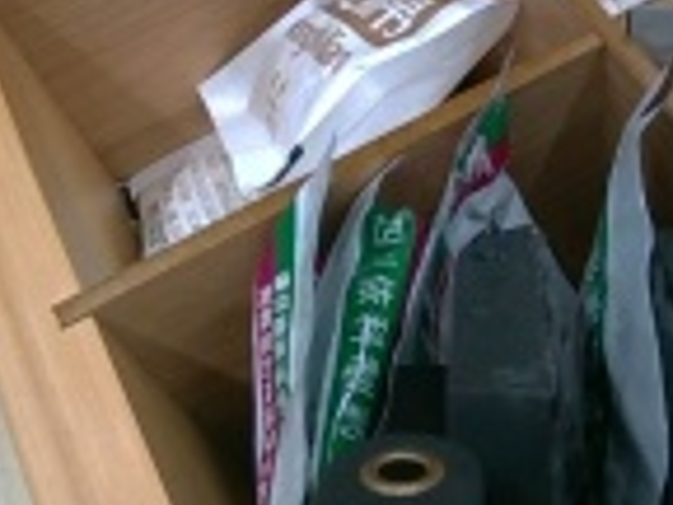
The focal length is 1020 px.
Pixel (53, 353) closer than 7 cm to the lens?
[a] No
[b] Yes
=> a
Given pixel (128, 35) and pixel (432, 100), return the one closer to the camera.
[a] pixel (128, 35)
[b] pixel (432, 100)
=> b
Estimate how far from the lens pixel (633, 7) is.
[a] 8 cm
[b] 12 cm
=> b
